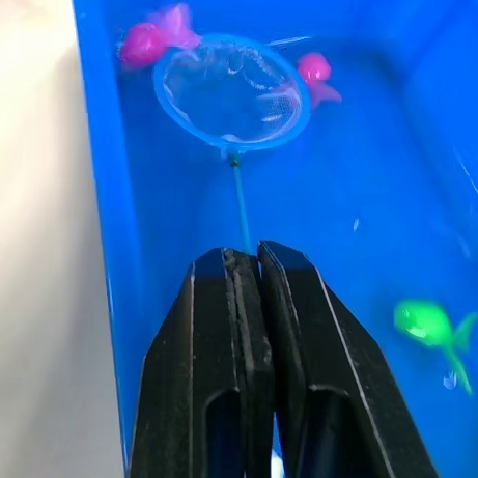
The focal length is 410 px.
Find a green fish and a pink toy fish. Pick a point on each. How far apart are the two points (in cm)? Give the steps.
Green fish: pixel (422, 321), depth ≈ 16.8 cm
Pink toy fish: pixel (314, 67), depth ≈ 22.5 cm
Difference in the image plane ≈ 13.2 cm
Depth difference = 22.5 − 16.8 = 5.7 cm
Total distance = √(difference in the image plane² + depth difference²) = √(13.2² + 5.7²) = 14.4 cm
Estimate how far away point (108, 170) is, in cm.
11.9
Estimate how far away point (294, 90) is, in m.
0.187
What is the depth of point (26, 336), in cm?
17.4
